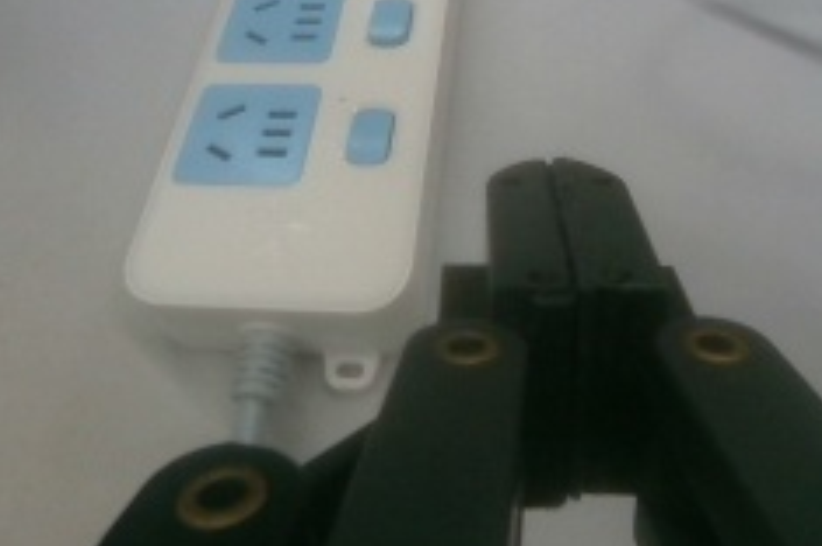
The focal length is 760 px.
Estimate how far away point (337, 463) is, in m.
0.07
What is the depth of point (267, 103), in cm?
20.9
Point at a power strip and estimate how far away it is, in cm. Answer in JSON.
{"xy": [285, 246], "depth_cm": 18.3}
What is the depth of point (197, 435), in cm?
18.7
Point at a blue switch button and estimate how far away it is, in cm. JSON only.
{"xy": [372, 127], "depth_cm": 20.3}
